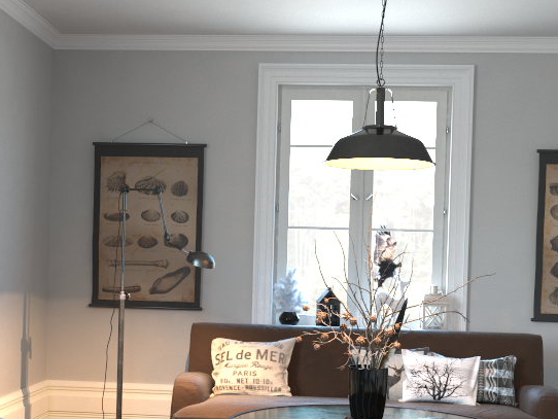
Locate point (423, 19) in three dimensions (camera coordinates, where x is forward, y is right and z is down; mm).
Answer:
(5746, 888, -1166)

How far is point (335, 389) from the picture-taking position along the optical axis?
17.9 feet

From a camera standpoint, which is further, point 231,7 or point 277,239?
point 277,239

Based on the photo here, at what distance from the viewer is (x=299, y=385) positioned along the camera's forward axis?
18.0ft

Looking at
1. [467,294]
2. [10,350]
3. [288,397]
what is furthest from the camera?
[467,294]

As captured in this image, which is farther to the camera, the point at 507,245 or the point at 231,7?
the point at 507,245

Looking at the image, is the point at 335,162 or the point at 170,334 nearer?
the point at 335,162

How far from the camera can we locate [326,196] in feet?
20.5

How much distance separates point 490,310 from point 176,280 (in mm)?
2125

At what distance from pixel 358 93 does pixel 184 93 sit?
1187mm

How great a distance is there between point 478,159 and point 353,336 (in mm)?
1536

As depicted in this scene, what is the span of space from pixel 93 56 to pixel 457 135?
255 cm

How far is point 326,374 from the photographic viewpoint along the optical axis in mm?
5492

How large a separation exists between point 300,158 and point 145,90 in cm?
116

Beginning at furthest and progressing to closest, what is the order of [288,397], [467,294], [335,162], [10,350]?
[467,294], [10,350], [288,397], [335,162]

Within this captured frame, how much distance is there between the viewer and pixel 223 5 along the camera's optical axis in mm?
5548

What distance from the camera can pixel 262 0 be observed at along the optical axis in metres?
5.42

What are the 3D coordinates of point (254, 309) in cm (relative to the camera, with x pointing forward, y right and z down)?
(617, -16, 68)

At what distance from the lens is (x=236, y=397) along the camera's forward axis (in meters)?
5.10

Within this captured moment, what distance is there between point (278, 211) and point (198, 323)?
1060 millimetres

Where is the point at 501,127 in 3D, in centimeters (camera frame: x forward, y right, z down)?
(617, 148, -54)

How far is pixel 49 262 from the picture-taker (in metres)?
6.31

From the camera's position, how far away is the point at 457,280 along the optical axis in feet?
20.0
